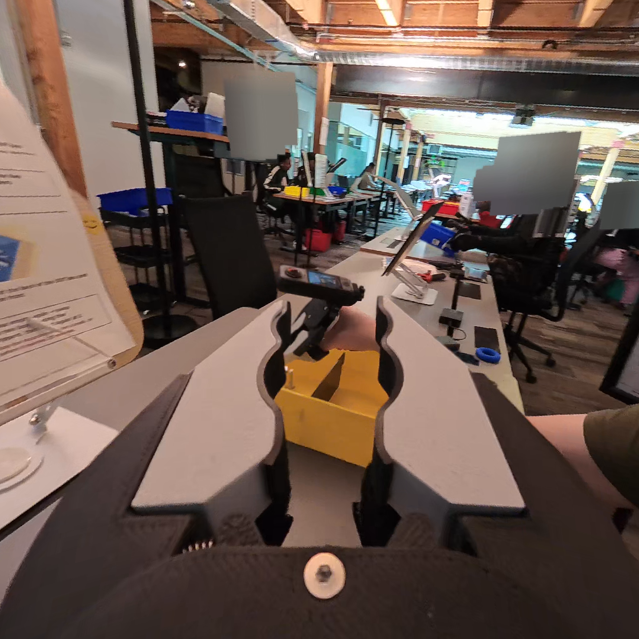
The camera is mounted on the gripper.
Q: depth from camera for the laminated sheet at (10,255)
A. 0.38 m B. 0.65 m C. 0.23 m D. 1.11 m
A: A
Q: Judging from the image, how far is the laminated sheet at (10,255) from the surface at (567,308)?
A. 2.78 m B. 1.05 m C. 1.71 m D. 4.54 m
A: D
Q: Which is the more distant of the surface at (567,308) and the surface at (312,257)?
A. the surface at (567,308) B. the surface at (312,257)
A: B
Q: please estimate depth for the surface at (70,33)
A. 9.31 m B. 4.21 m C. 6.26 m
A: B
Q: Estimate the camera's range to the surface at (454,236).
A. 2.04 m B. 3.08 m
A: A
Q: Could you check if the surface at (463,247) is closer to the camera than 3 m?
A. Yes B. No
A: A
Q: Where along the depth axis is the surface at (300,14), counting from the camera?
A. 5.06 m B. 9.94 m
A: A
